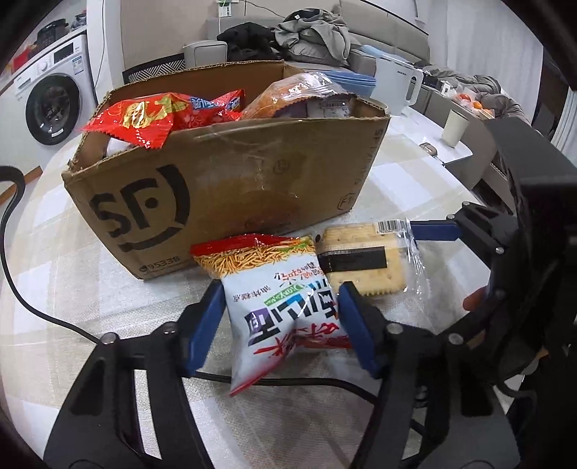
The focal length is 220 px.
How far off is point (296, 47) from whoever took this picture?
Approximately 122.6 centimeters

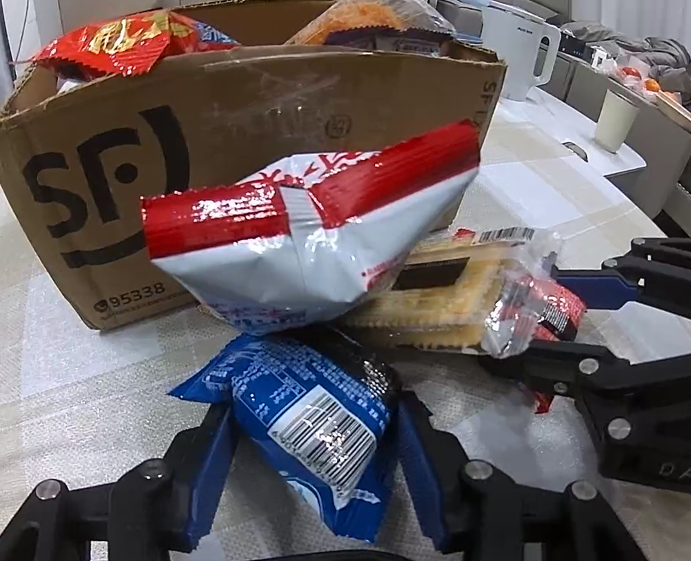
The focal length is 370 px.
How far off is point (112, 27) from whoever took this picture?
Approximately 8.1 centimeters

